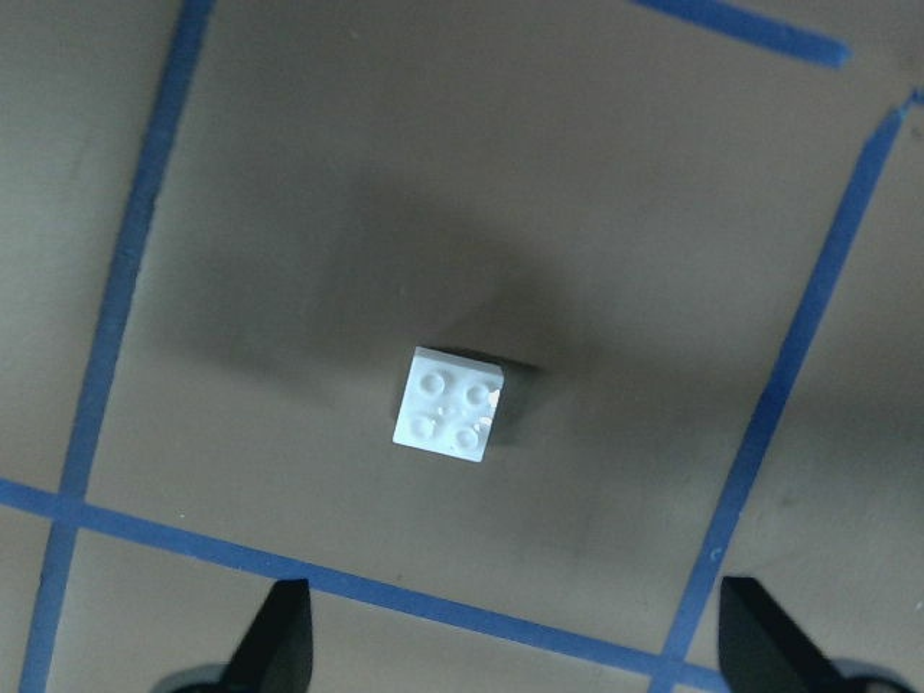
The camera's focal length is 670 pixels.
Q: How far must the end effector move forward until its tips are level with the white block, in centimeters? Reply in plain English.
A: Still 7.7 centimetres.
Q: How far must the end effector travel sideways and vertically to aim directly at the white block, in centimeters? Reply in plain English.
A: Slide 1.7 centimetres left and 3.5 centimetres up.
